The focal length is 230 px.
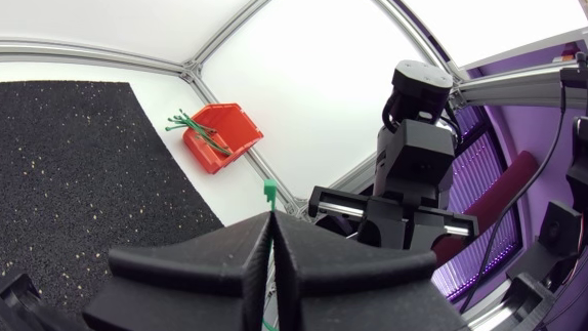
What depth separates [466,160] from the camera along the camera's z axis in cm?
218.7

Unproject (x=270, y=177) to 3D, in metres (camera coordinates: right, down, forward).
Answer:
(-0.084, 0.045, 0.843)

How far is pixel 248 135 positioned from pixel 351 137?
1.166 ft

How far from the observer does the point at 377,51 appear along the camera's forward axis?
706mm

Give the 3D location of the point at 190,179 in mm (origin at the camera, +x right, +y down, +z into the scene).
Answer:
(-242, 36, 504)

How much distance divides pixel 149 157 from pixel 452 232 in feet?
1.661

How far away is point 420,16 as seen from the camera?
1.858ft

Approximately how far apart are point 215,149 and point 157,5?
18.17 inches

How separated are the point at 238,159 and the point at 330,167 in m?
0.327

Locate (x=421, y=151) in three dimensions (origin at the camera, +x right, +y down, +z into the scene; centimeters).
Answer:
(8.9, -0.9, 14.4)

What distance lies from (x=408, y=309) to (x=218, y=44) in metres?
0.940

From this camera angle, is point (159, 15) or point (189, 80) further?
point (189, 80)

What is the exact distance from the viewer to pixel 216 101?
2.719 feet

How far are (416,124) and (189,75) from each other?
0.859 metres

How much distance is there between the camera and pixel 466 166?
2205 millimetres

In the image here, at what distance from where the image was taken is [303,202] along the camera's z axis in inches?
33.60

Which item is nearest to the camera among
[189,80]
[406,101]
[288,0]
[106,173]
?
[406,101]

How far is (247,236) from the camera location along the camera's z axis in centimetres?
6.9

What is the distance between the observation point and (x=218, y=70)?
0.816 meters

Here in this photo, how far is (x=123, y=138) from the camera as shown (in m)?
0.370

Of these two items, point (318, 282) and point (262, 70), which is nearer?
point (318, 282)

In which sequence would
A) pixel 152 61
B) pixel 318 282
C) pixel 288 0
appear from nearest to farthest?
pixel 318 282 < pixel 152 61 < pixel 288 0

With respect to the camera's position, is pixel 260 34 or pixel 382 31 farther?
pixel 260 34
